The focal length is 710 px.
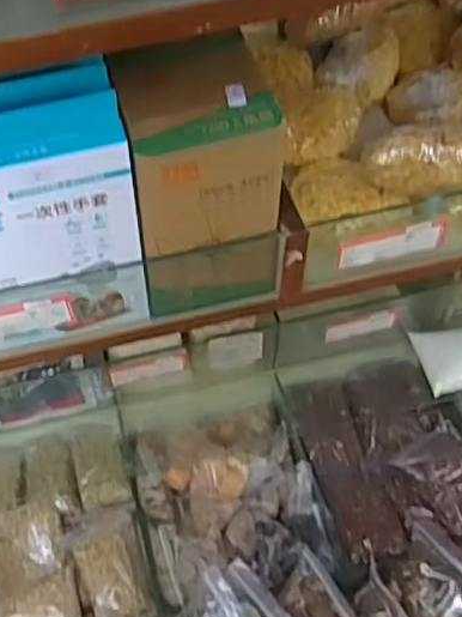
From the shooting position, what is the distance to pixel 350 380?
3.026ft

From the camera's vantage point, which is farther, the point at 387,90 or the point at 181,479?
the point at 181,479

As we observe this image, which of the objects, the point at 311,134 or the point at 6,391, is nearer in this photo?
the point at 311,134

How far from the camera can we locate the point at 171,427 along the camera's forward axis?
3.001 feet

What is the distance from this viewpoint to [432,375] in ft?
2.844

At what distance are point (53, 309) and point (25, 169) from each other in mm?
140

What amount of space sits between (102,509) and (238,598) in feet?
0.639

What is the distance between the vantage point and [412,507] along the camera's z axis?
0.850 metres

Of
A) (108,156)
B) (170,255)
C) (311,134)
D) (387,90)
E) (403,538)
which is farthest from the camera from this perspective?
(403,538)

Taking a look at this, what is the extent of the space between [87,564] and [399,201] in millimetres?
497

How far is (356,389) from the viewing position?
36.28 inches

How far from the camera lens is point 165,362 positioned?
815 mm

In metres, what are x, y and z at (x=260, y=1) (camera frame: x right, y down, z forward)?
(0.016, -0.171, 0.394)

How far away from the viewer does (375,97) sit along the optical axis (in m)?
0.727

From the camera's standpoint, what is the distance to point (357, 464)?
34.94 inches

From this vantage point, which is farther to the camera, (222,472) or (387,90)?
(222,472)

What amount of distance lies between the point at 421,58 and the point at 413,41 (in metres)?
0.025

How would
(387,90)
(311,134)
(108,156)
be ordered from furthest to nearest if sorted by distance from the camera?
1. (387,90)
2. (311,134)
3. (108,156)

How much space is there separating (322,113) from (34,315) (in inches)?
12.24

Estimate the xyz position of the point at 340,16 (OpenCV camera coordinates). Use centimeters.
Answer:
(11.0, -29.7, 72.6)

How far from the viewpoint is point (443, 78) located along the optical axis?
2.344 ft

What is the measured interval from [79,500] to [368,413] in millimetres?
365

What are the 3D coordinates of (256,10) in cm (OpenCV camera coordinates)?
(1.4, -16.8, 39.6)
